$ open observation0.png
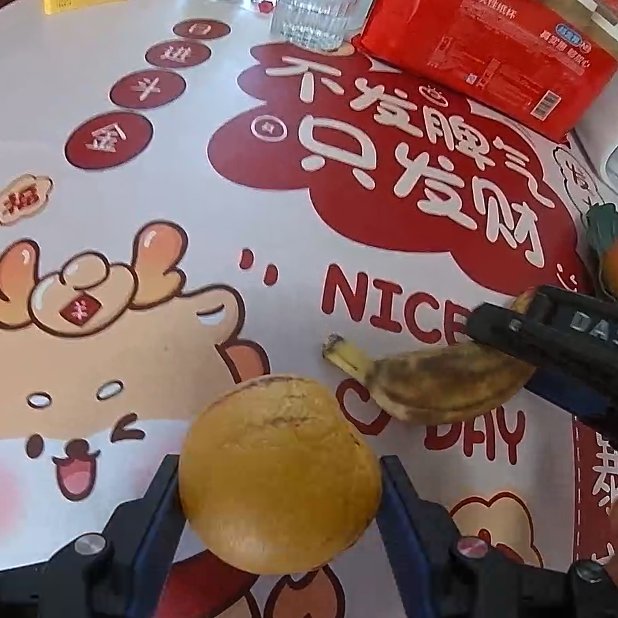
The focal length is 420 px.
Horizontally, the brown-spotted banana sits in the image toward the right.
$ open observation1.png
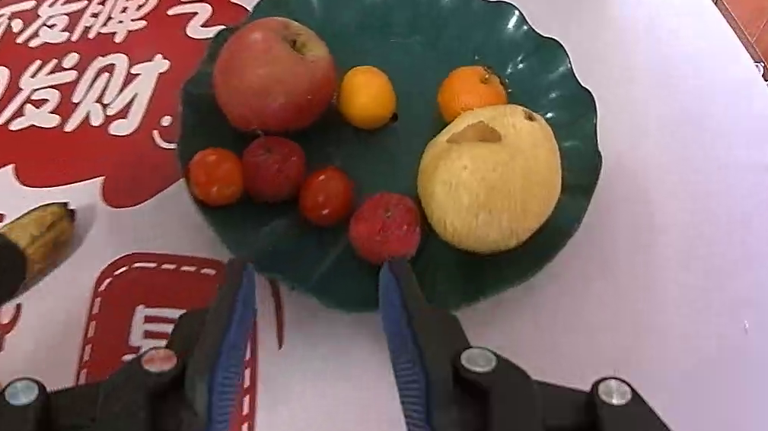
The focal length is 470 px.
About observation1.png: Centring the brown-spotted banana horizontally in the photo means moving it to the right.
